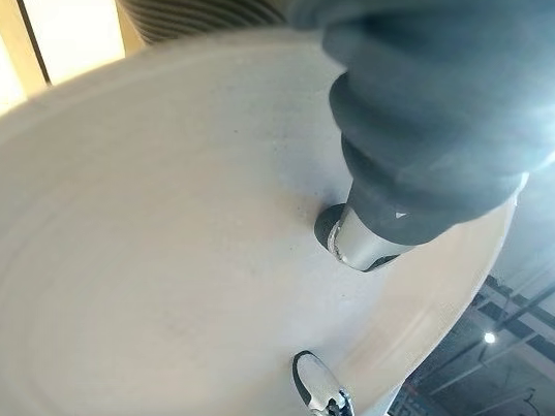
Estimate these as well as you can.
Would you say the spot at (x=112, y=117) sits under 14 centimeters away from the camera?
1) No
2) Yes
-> 2) Yes
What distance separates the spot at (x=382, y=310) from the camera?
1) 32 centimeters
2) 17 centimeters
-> 2) 17 centimeters
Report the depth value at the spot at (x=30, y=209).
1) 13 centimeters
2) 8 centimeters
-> 2) 8 centimeters
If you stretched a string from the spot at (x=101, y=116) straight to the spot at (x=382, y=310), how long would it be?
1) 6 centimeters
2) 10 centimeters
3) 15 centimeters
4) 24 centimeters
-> 3) 15 centimeters
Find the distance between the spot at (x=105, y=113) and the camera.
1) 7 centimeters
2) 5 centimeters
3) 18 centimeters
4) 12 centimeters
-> 1) 7 centimeters
